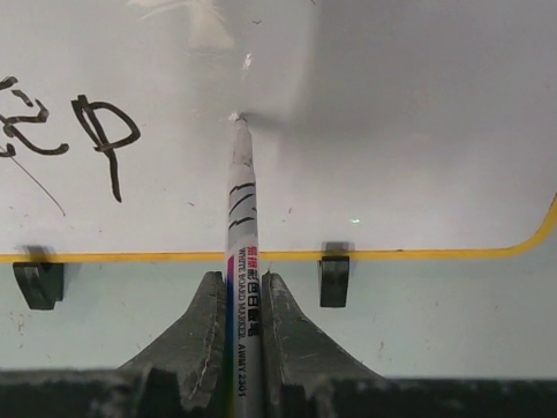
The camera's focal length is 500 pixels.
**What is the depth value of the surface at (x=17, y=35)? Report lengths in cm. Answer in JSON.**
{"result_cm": 16.1}

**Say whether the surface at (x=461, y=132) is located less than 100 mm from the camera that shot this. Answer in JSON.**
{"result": false}

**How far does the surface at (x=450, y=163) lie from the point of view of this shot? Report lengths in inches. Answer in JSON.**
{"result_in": 7.6}

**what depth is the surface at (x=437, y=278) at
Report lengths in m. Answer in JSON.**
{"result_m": 0.260}

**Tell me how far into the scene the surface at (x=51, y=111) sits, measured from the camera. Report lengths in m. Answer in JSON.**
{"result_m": 0.182}

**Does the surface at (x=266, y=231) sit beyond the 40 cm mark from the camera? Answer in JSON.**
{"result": false}

